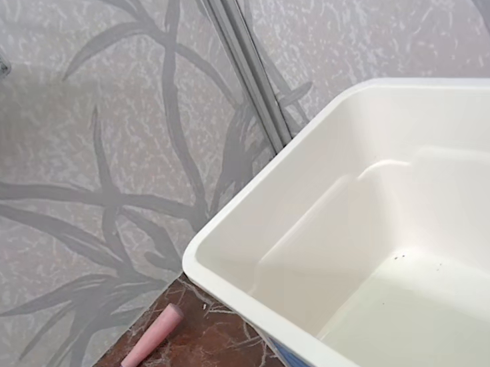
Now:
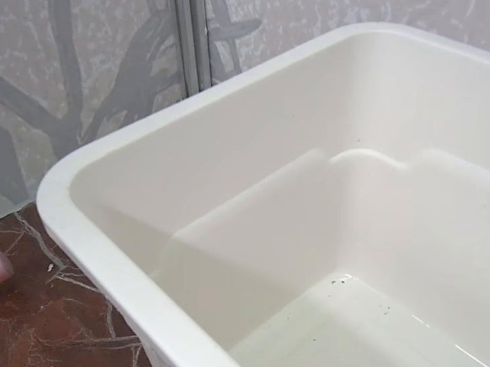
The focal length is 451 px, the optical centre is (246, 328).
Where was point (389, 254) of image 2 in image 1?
[426, 225]
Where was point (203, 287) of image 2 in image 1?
[288, 287]
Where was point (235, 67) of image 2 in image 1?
[303, 119]
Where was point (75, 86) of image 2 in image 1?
[197, 181]
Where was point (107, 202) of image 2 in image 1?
[216, 255]
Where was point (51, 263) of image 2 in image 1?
[204, 303]
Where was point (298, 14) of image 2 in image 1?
[334, 69]
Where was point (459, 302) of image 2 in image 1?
[482, 244]
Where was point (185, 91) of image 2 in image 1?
[272, 151]
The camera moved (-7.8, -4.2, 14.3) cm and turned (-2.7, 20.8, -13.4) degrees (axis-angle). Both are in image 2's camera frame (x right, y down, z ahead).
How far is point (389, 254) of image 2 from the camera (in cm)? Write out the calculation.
Same point in image 1: (426, 225)
Lens distortion: small, but non-square pixels can throw off triangulation
Estimated depth ≈ 34.3 cm
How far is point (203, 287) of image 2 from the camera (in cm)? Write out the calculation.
Same point in image 1: (288, 287)
Lens distortion: small
With the camera's turn undone = (288, 287) rotated by (2.7, -20.8, 13.4) degrees = (134, 255)
Disparity in x = 134 − 203 = -69 px
Pixels from centre = 134 − 246 = -112 px
Depth = (focal length × move right − pixels from centre × move ahead) ÷ disparity = (451 × (-7.8) − (-112) × 14.3) ÷ (-69) = (-3517.8 − (-1601.6)) ÷ (-69) = -1916.2 ÷ (-69) = 27.8 cm
